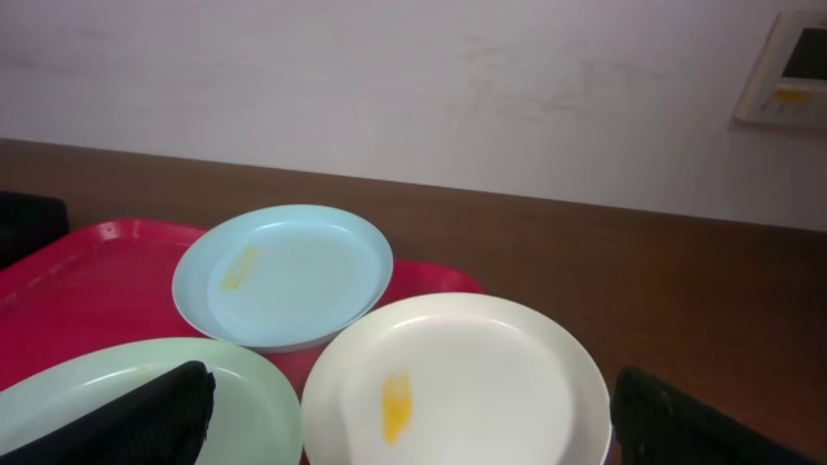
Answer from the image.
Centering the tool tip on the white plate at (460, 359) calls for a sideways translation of 3.6 centimeters right.
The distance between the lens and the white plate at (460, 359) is 30.2 centimeters.
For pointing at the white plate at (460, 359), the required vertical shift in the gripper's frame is down.
